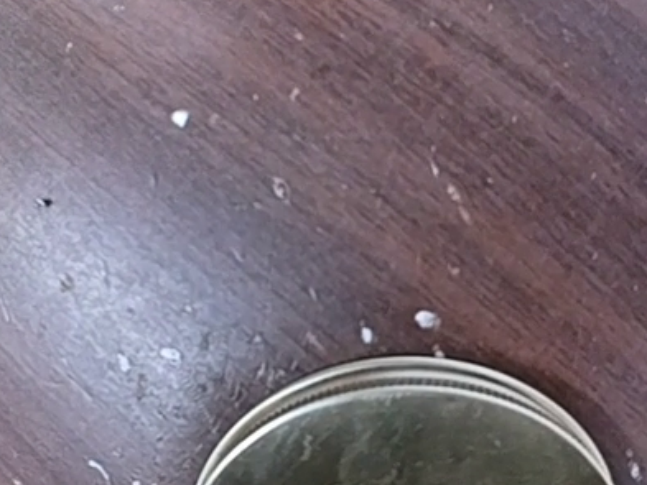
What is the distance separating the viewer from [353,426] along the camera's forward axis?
78 millimetres

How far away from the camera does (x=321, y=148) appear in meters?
0.09

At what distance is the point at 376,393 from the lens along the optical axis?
3.14 inches

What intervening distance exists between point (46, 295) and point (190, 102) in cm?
4.5

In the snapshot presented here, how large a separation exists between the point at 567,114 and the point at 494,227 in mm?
24

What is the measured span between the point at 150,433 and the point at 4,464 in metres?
0.04

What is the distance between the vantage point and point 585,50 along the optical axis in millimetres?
86

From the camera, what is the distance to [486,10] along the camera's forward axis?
8.8 centimetres

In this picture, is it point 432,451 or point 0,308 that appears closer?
point 432,451

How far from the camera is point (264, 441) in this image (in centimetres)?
7.9

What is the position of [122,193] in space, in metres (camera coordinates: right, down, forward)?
(-0.036, -0.009, 0.096)

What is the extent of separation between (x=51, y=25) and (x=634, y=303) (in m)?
0.12

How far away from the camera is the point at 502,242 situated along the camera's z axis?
8.9 cm

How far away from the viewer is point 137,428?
0.10 meters

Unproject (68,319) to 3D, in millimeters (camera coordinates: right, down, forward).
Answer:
(-49, 14, 99)

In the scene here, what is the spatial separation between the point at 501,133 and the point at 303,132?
33mm

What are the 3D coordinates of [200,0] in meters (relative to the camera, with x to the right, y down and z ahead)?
(-0.023, -0.044, 0.093)

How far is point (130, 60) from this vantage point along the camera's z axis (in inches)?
3.75

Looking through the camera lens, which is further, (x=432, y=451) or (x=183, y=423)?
(x=183, y=423)

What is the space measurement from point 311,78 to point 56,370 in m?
0.07
